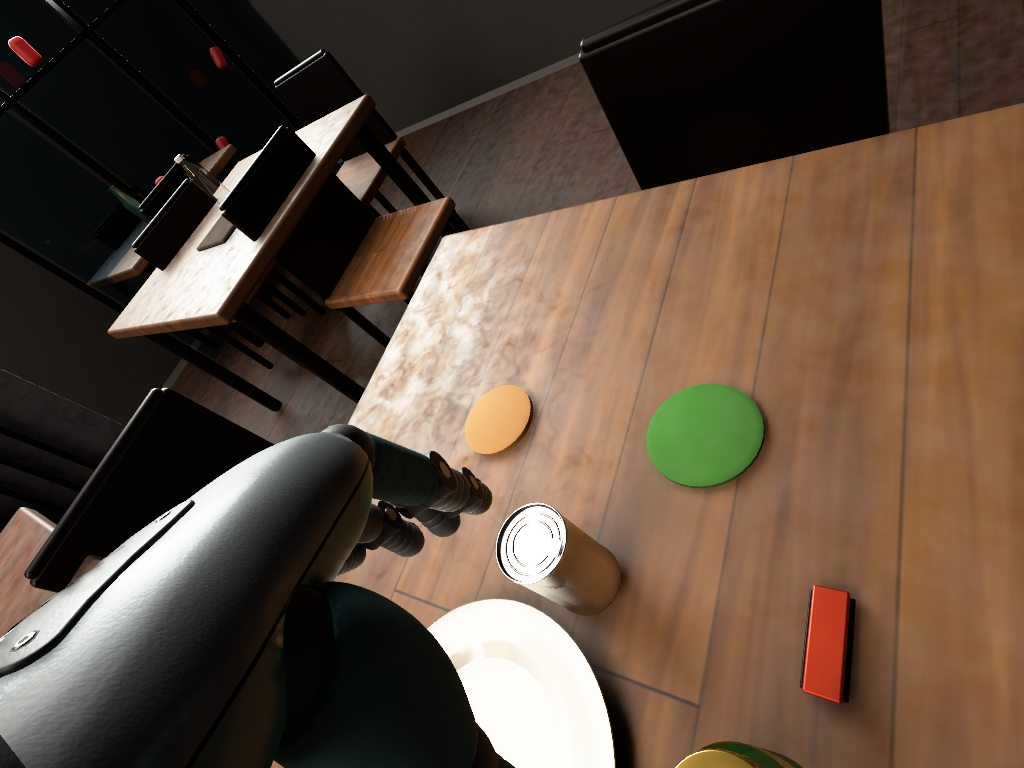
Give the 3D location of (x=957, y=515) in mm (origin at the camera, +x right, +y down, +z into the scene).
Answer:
(322, 95, 388)

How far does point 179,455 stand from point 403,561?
0.70 meters

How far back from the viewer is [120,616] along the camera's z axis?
72 millimetres

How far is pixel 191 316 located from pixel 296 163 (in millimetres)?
610

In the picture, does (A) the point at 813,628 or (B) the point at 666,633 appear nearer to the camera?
(A) the point at 813,628

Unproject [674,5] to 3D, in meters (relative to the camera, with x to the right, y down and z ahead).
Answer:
(0.228, -0.530, 0.751)

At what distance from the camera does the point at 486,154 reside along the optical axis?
288.8 centimetres

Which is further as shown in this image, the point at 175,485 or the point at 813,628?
the point at 175,485

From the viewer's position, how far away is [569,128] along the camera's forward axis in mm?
2550

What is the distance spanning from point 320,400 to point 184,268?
76.3cm

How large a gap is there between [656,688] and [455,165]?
3.02m

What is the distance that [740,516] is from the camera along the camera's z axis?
46.8 cm

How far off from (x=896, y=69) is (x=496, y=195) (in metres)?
1.57

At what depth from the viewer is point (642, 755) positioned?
0.41 metres

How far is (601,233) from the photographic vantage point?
2.559 ft

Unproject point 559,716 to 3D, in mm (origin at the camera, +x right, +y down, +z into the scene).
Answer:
(40, 281, 453)

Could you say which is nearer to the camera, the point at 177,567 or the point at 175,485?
the point at 177,567

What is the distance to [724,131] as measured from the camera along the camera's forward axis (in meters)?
0.88

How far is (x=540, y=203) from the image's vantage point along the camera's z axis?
2.34 meters

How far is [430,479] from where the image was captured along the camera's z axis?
16.9 centimetres

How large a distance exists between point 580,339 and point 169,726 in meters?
0.65

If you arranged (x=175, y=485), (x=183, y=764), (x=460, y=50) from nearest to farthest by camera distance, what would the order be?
(x=183, y=764)
(x=175, y=485)
(x=460, y=50)

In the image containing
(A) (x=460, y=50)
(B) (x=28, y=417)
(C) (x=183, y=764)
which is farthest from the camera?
(A) (x=460, y=50)
